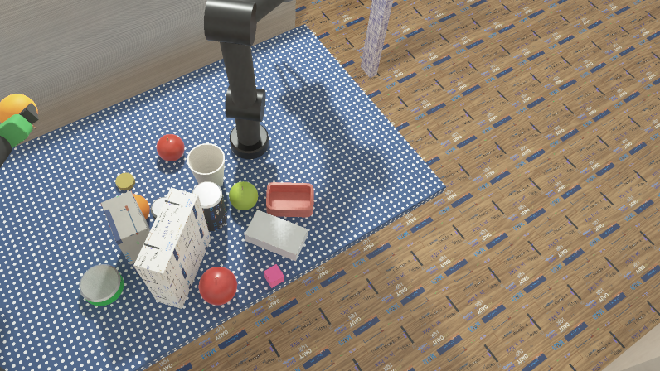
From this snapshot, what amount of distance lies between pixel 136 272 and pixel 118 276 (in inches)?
1.48

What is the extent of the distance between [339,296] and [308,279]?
0.136 metres

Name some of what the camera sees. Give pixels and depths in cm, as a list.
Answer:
- box [276, 234]: 120.3 cm
- can [211, 204]: 113.5 cm
- cup [207, 163]: 128.9 cm

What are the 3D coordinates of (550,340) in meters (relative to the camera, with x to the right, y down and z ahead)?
(0.831, 0.588, 2.046)

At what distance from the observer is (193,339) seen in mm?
1127

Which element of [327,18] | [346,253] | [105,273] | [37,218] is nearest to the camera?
[105,273]

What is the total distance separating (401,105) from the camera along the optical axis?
256.8 centimetres

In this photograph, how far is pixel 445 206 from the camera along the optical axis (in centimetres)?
230.7

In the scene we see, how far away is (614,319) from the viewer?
2110 mm

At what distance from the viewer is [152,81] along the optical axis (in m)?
1.511

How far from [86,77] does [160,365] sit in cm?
105.9

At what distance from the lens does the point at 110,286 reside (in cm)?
111.6

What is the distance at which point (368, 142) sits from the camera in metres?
1.397

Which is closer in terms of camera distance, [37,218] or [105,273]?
[105,273]

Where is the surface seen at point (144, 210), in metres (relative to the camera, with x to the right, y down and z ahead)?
(-0.417, 0.057, 1.195)

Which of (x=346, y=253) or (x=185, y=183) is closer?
(x=185, y=183)

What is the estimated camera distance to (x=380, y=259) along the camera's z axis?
2160 mm

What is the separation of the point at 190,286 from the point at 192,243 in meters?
0.122
